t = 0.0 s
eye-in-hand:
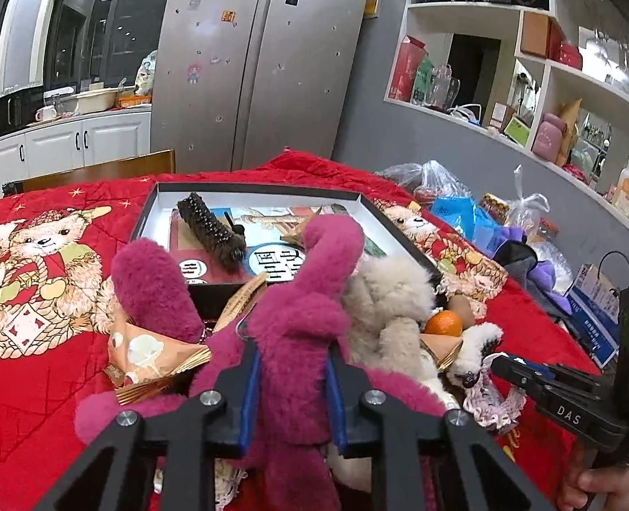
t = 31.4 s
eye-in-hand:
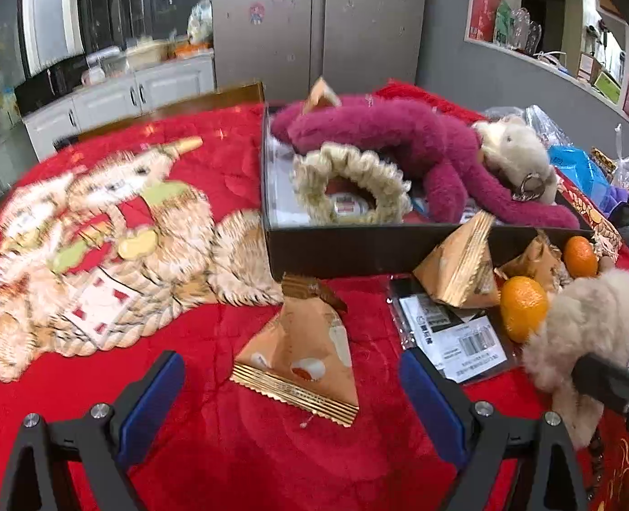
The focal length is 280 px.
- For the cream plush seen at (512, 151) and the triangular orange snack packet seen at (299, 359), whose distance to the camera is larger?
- the cream plush
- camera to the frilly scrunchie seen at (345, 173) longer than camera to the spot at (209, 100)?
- no
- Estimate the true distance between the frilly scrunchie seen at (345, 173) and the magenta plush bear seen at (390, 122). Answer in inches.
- 2.6 inches
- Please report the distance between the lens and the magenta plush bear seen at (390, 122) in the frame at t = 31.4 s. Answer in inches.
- 6.4 inches
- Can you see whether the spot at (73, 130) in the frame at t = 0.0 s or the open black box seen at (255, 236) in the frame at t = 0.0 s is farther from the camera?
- the spot at (73, 130) in the frame at t = 0.0 s
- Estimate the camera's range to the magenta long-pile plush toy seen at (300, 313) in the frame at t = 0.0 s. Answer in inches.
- 4.1 inches
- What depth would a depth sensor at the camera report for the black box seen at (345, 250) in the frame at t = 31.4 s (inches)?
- 5.4 inches
